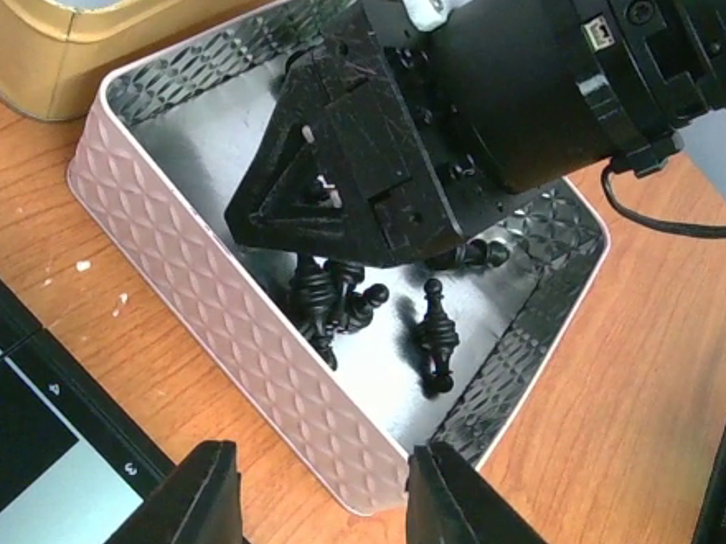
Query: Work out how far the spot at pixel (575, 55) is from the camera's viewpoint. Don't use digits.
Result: Six inches.
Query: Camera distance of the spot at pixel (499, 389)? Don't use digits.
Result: Ten inches.
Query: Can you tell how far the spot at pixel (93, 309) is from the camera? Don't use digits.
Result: Eight inches.
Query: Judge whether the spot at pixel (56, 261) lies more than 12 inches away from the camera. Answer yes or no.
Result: No.
